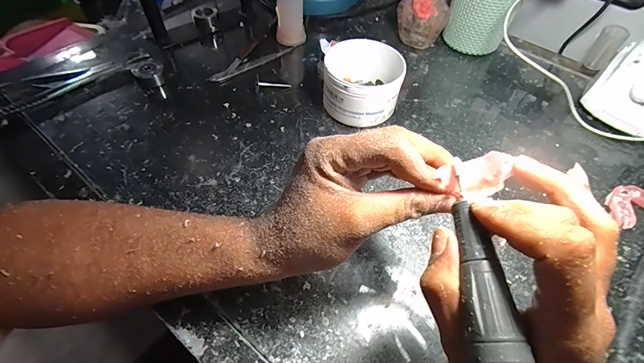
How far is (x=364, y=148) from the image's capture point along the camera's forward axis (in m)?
0.186

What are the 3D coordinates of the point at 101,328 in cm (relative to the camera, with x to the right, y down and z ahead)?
(-66.2, 44.3, 100.5)

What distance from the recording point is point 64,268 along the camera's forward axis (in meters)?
0.222

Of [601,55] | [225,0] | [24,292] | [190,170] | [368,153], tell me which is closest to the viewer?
[368,153]

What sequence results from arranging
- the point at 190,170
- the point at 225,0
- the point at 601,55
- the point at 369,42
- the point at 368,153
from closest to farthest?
the point at 368,153
the point at 190,170
the point at 369,42
the point at 601,55
the point at 225,0

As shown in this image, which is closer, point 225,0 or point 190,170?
point 190,170

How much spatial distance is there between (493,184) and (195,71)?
0.405 meters

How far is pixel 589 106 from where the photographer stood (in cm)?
41.2

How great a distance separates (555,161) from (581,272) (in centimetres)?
30.8

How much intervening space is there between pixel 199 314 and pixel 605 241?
0.272m

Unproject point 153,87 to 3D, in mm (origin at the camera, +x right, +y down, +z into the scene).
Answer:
(-211, -117, 422)

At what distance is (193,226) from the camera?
23.1 cm

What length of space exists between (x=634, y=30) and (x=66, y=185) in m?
0.734

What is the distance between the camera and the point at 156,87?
0.423 metres

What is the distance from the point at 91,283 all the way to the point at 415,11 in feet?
1.553

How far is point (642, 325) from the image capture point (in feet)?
0.868

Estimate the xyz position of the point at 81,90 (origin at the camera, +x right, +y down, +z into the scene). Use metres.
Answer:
(-0.296, -0.112, 0.419)

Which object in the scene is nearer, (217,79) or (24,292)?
(24,292)

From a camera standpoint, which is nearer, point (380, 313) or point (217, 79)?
point (380, 313)

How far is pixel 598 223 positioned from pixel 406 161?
0.320ft

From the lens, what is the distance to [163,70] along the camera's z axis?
0.424m

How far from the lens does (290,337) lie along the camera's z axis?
253mm

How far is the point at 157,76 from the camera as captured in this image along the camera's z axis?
42.0 cm
